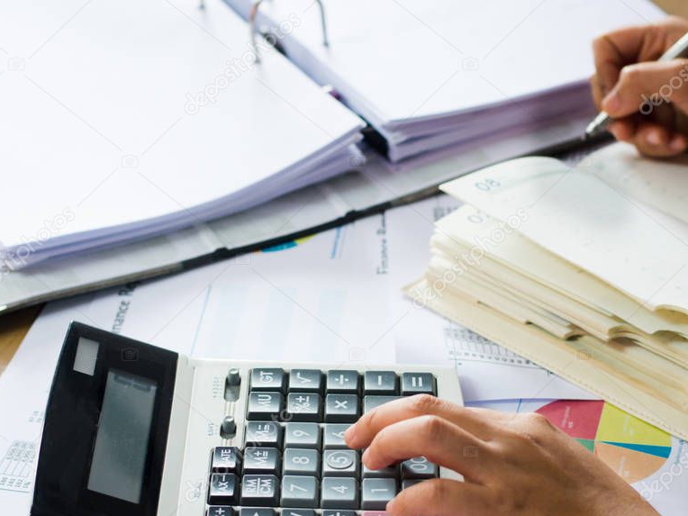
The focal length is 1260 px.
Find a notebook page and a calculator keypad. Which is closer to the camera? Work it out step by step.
Notebook page: at (633, 243), depth ≈ 64.4 cm
Calculator keypad: at (314, 463), depth ≈ 55.9 cm
Depths: 55.9 < 64.4
Answer: calculator keypad
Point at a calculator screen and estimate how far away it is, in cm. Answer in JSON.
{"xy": [122, 436], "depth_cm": 54.9}
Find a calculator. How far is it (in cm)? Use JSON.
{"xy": [228, 463], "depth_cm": 55.3}
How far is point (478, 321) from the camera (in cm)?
66.2
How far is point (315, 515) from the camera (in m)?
0.542
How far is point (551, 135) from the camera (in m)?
0.773
